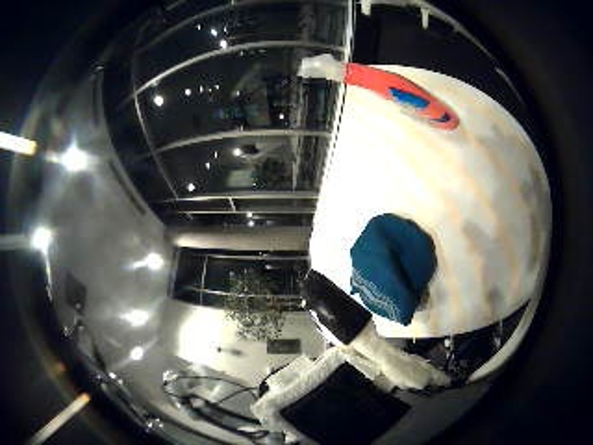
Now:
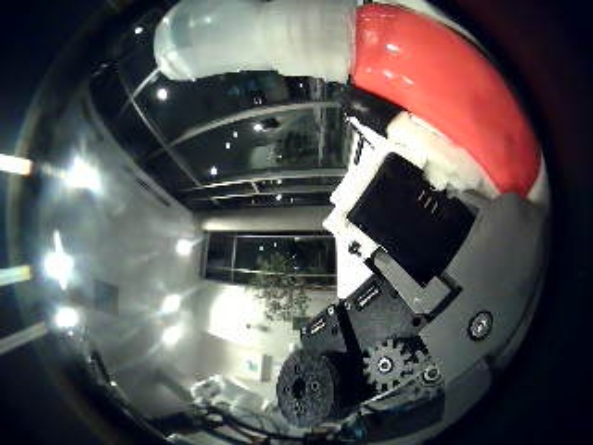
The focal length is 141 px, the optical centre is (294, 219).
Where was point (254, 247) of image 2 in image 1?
[225, 268]
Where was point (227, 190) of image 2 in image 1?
[203, 205]
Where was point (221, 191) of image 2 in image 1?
[197, 206]
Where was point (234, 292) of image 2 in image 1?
[204, 313]
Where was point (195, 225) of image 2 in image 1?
[166, 240]
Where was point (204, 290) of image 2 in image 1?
[173, 310]
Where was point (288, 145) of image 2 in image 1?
[264, 171]
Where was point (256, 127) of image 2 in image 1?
[236, 151]
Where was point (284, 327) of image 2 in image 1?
[258, 349]
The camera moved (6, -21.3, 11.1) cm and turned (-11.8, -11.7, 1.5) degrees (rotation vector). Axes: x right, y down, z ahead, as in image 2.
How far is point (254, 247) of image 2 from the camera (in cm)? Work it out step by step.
In image 1: (225, 268)
Lens distortion: too large to triangulate
Estimated depth ≈ 430.4 cm
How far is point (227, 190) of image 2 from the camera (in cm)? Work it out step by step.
In image 1: (203, 205)
Lens distortion: too large to triangulate
Estimated depth ≈ 314.8 cm
